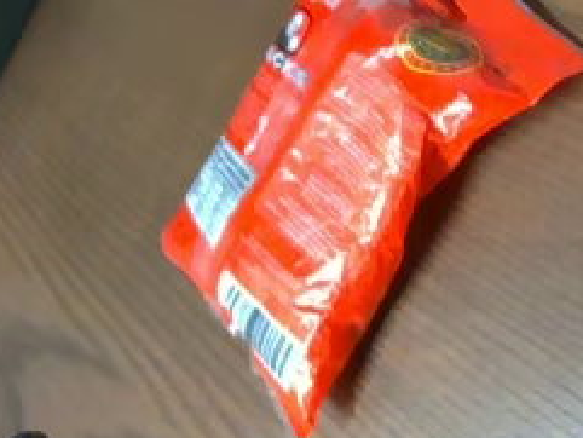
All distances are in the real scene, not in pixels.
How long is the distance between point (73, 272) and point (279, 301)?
16.2 centimetres

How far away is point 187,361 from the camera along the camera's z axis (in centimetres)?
32.9

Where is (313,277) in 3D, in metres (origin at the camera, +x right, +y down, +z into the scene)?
(0.008, 0.018, 0.251)

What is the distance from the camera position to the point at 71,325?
1.256 ft

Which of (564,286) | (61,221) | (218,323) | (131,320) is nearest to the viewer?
(564,286)

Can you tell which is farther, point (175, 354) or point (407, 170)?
point (175, 354)

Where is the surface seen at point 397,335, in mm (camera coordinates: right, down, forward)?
(36, 39, 263)

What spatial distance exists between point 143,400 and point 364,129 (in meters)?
0.16

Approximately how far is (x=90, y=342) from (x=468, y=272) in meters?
0.19

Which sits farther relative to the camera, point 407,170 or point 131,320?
point 131,320

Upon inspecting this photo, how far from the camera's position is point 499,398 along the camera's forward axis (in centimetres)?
23.4

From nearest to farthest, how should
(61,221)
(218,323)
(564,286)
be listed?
(564,286), (218,323), (61,221)

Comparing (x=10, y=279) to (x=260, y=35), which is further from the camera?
(x=10, y=279)

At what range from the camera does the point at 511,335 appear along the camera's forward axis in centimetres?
23.6

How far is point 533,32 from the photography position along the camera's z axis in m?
0.24

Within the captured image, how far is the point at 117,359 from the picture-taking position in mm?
357

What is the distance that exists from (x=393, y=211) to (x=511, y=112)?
0.05 meters

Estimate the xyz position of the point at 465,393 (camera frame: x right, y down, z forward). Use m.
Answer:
(0.055, 0.055, 0.242)

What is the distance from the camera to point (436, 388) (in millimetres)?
250

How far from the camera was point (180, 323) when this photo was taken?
1.100 ft

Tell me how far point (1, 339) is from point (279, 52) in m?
0.23

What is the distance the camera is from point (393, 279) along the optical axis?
26.9cm

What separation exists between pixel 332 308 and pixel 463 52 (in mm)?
90
